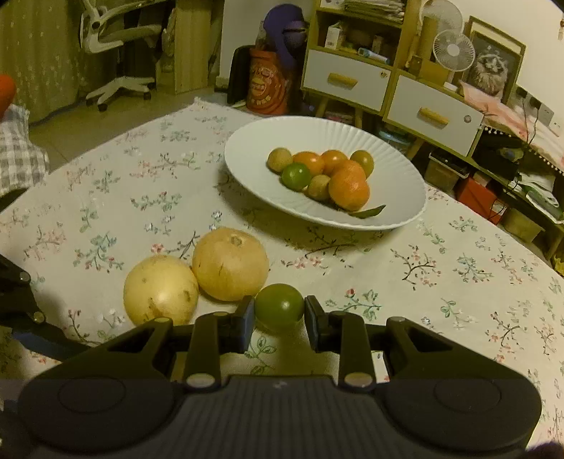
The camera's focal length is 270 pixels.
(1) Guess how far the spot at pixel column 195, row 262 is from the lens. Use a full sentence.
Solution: The spot at pixel column 195, row 262 is at a depth of 16.2 centimeters.
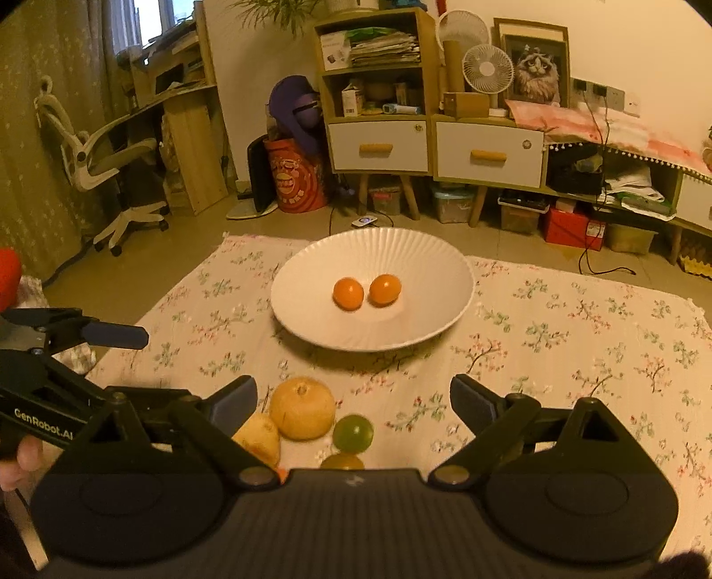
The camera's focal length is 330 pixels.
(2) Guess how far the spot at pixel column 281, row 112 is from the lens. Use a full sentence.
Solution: The spot at pixel column 281, row 112 is at a depth of 111.5 centimeters.
